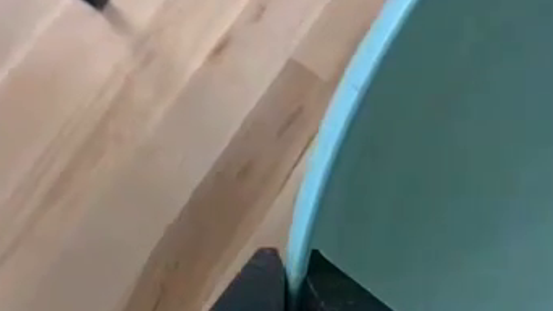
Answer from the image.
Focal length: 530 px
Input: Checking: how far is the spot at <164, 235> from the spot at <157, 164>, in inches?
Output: 1.7
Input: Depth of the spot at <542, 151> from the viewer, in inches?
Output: 5.0
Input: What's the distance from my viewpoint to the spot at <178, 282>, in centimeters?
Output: 30.4
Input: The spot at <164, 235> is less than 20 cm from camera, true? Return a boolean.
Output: False
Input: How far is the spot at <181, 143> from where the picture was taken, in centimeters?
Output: 32.5
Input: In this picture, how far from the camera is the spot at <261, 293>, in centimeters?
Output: 8.1
